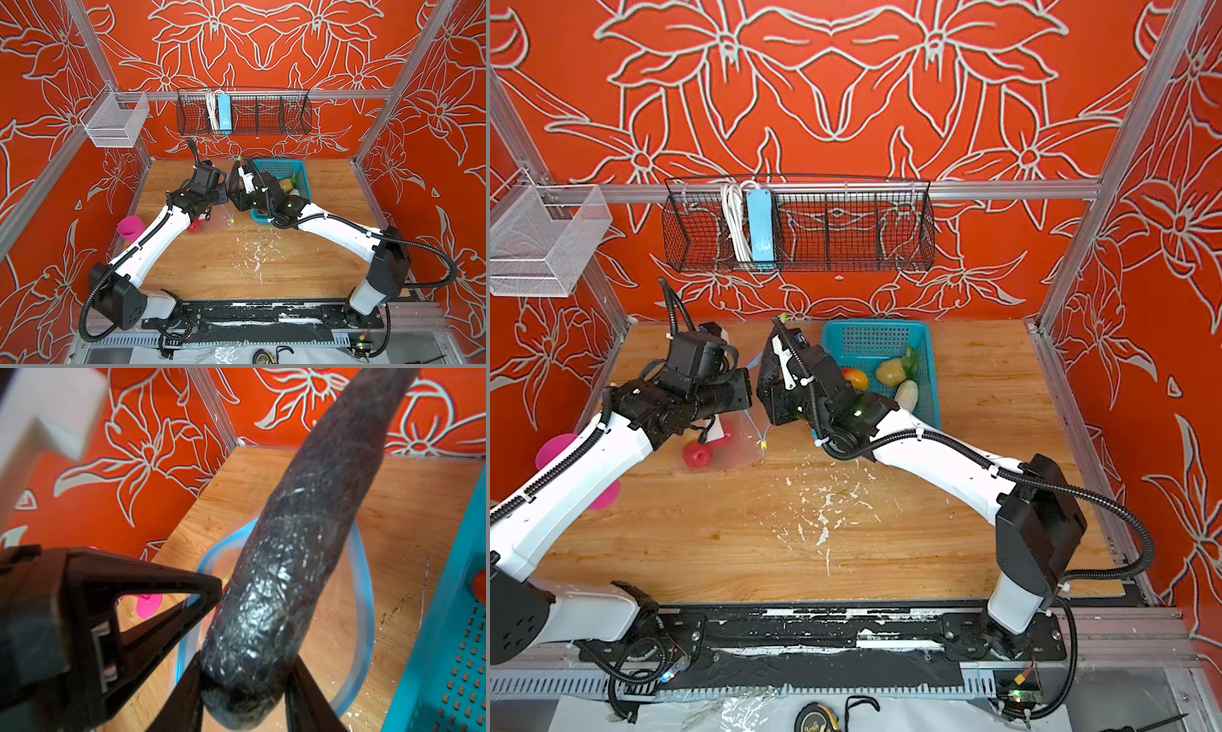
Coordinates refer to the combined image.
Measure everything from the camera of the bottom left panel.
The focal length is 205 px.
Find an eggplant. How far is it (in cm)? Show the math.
Position in the image: (291, 558)
Opposite edges: (258, 520), (340, 555)
Apparent size = √((340 − 258)² + (555 − 520)²) = 89 px
True size ≈ 2.9 cm
Depth = focal length × true size ÷ apparent size = 205 × 2.9 ÷ 89 = 6.7 cm
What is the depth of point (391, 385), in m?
0.07
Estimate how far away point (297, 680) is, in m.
0.07
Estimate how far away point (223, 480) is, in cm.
61.1
